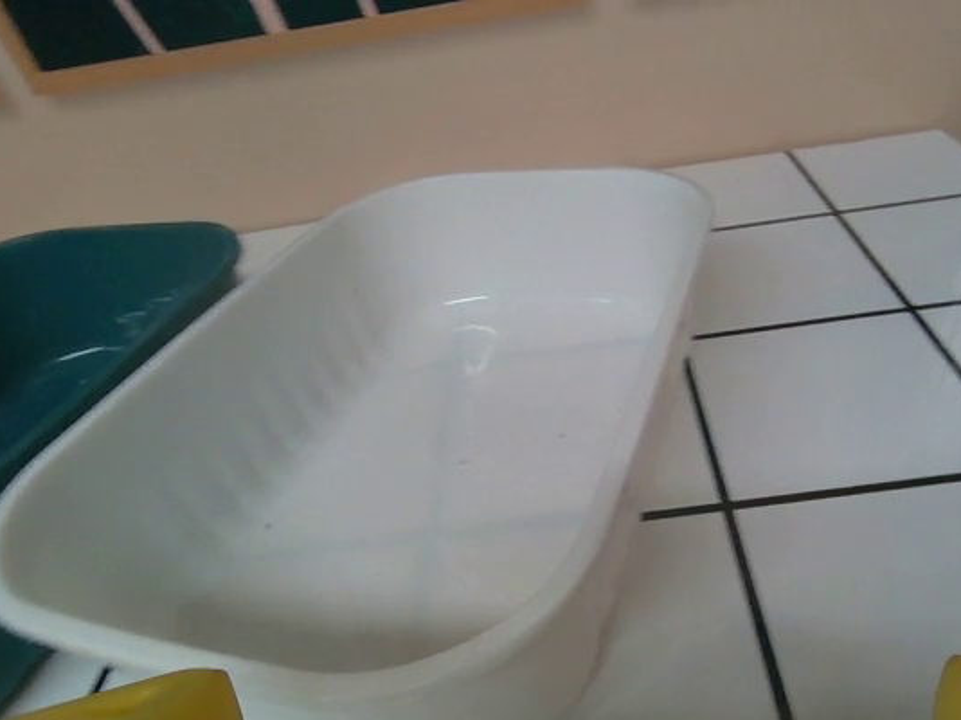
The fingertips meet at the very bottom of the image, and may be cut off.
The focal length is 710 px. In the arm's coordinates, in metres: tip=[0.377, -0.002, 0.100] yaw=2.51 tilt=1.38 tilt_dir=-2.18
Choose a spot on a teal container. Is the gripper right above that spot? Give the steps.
Teal container: pixel (89, 301)
Spot straight below the gripper: below the image
Offset right in the image ≈ -0.246 m
Offset up in the image ≈ 0.264 m
Image right, in the arm's axes = (cos(yaw), sin(yaw)) = (cos(2.51), sin(2.51)) = (-0.807, 0.590)
Image up, in the arm's axes = (-sin(yaw), cos(yaw)) = (-0.590, -0.807)
Move = offset right × image right + offset up × image up = -0.246 × (-0.807, 0.590) + 0.264 × (-0.590, -0.807) = (0.043, -0.358) m
Goal = tip + move = (0.377, -0.002) + (0.043, -0.358) = (0.420, -0.360) m
Length of the move = √(0.043² + (-0.358)²) = 0.361 m
Lined up (within 0.02 m)? 0.361 ≥ 0.02, so no
